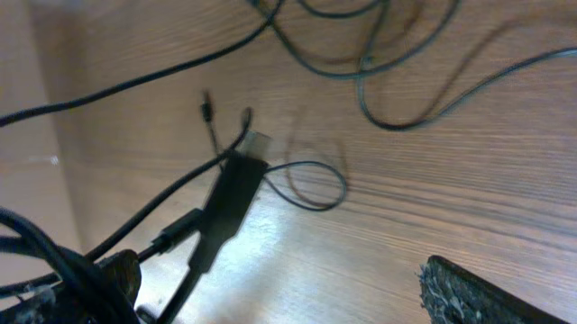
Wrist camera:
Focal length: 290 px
**Give the depth of pixel (x=406, y=283) relative to the camera.**
~24.4 centimeters

**Any idea how far pixel (x=516, y=218) is from pixel (x=361, y=159)?**
~11.1 centimeters

**Find the distance between pixel (x=119, y=210) and the camera.**
~61.3 centimeters

**Which of these two is further from the camera: pixel (x=516, y=218), pixel (x=87, y=28)?**
Pixel (x=87, y=28)

**Guess how far pixel (x=101, y=200) is from the lens.**
~66.8 centimeters

**Which has more distance from the camera: pixel (x=80, y=184) or pixel (x=361, y=159)?**
Pixel (x=80, y=184)

**Pixel (x=101, y=200) from pixel (x=80, y=184), distance?**
~12.7 centimeters

